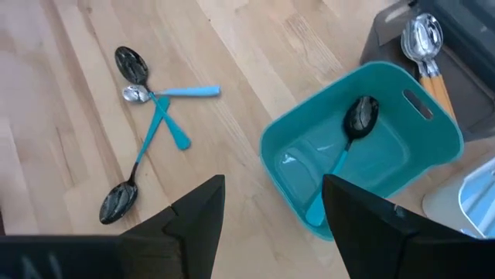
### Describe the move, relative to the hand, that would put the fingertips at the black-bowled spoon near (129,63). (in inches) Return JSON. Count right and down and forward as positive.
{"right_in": -7.9, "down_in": -1.2, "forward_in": 12.7}

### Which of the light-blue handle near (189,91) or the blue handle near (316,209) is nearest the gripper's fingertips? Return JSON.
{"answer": "blue handle"}

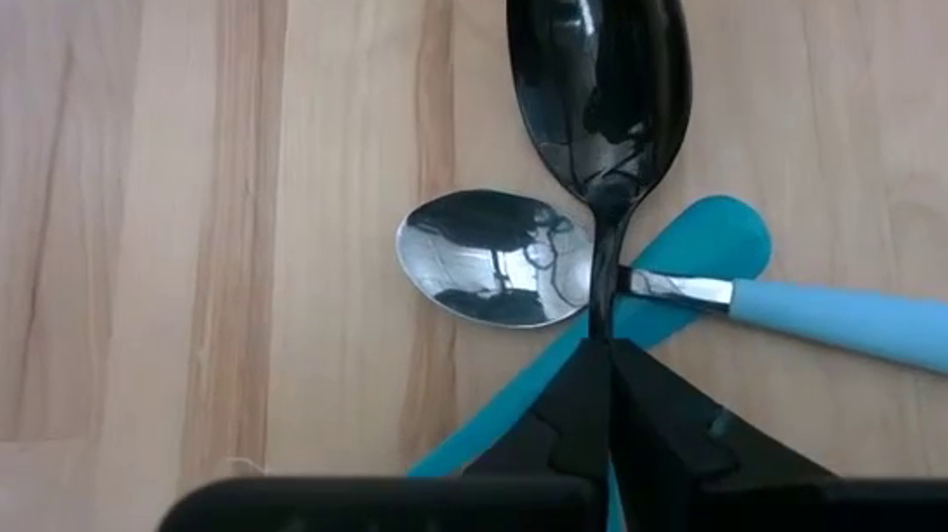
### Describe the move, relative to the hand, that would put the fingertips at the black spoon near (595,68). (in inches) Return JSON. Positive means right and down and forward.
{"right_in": 0.0, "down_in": -2.1, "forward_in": 1.0}

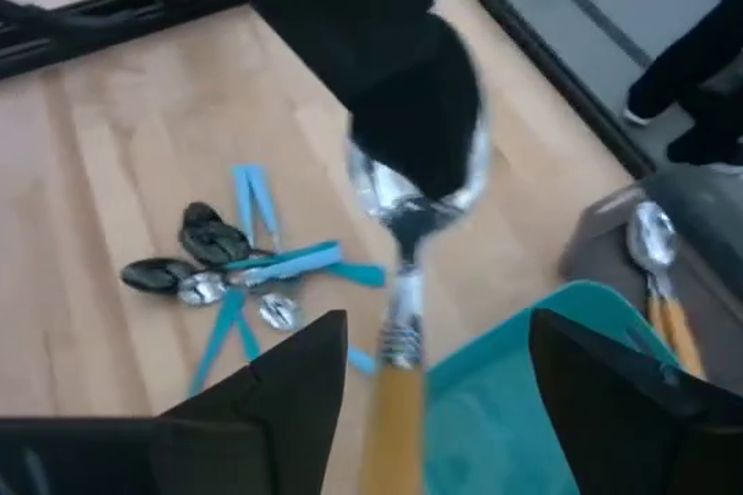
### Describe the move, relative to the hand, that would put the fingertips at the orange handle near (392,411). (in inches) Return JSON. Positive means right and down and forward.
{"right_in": -0.4, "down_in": 0.8, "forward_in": -0.3}

